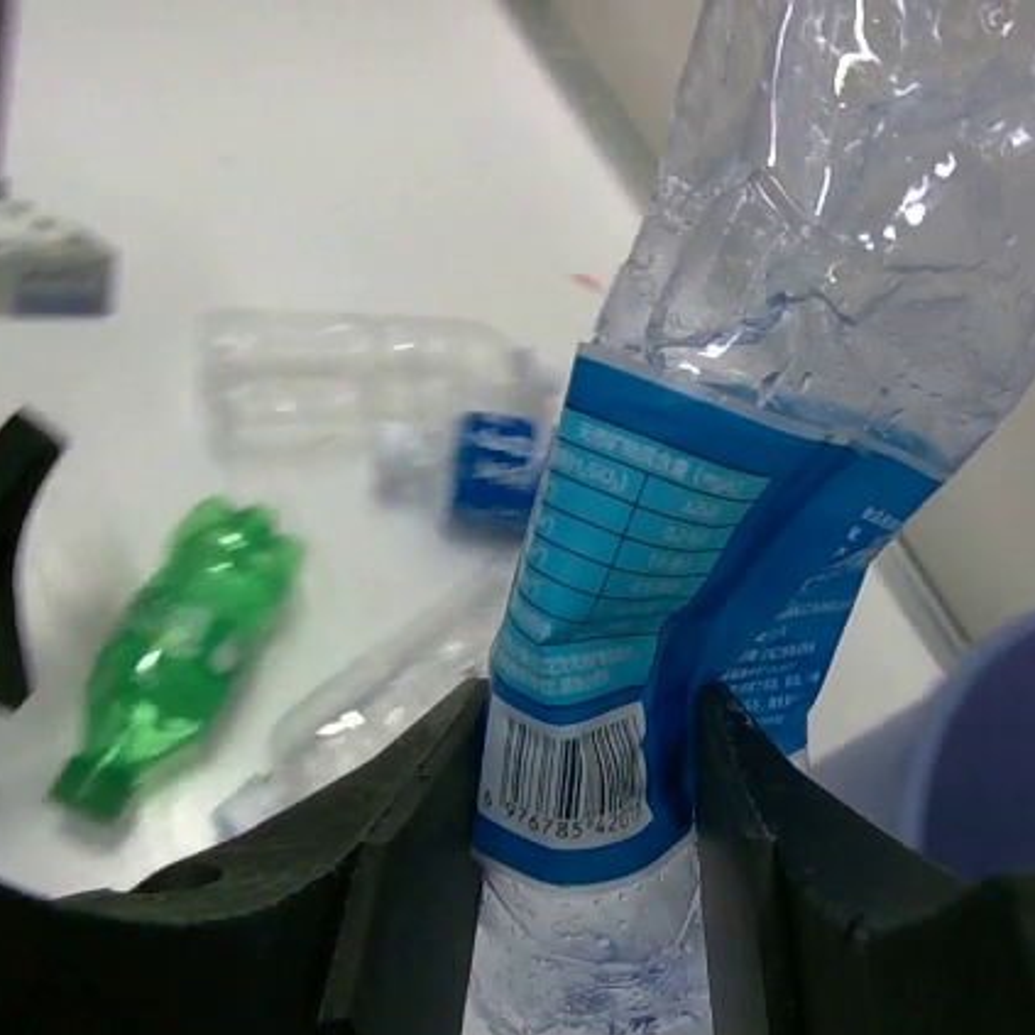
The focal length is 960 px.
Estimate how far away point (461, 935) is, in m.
0.12
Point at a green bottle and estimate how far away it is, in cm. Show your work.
Pixel: (194, 630)
Edge pixels: (84, 810), (264, 510)
Apparent size = √((264 - 84)² + (810 - 510)²) = 350 px
Real size ≈ 16.0 cm
Depth = focal length · real size / apparent size = 960 · 16.0 / 350 = 43.9 cm
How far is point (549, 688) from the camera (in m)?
0.12
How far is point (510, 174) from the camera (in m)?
0.72
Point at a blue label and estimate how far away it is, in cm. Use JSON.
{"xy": [703, 537], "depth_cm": 12.3}
